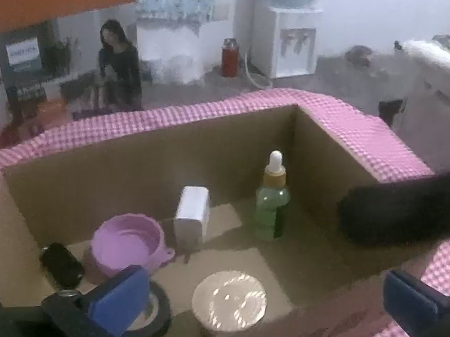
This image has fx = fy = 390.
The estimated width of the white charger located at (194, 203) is 3 cm.
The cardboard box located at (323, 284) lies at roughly 34 cm from the camera.
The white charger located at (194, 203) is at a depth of 35 cm.
